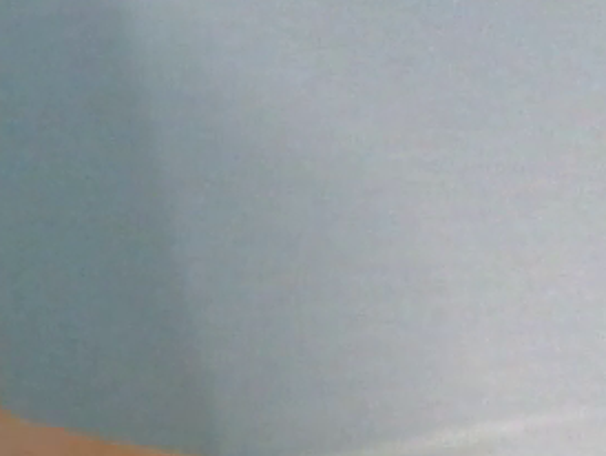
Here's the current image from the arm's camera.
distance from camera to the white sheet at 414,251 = 22.8 cm
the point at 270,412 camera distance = 18.6 cm
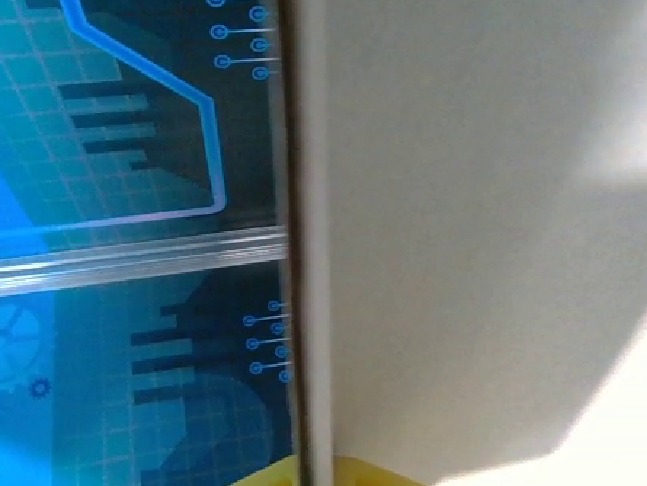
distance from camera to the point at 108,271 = 84.8 cm
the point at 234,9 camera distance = 55.5 cm
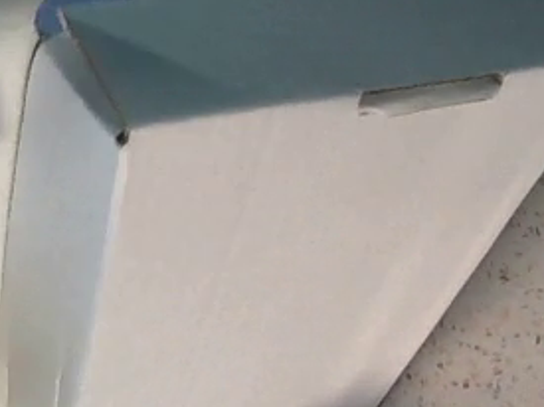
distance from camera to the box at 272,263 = 15.5 cm
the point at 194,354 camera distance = 16.5 cm
